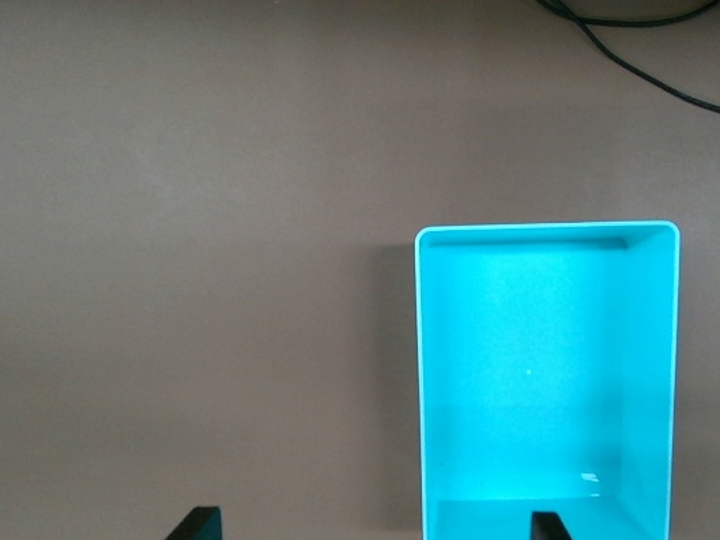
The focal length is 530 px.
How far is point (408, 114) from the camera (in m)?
0.556
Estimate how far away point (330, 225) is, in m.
0.570
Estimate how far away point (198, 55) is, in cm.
54.9
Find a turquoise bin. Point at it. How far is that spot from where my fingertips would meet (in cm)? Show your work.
Where the fingertips would meet: pixel (380, 520), depth ≈ 16.4 cm
Turquoise bin: pixel (546, 320), depth ≈ 58.3 cm
Ahead = object depth − fingertip depth = 58.3 − 16.4 = 41.9 cm
Right of the fingertips ≈ 15.6 cm
Down from the fingertips ≈ -6.9 cm
Straight-line distance = √(ahead² + right² + down²) = √(41.9² + 15.6² + (-6.9)²) = 45.2 cm
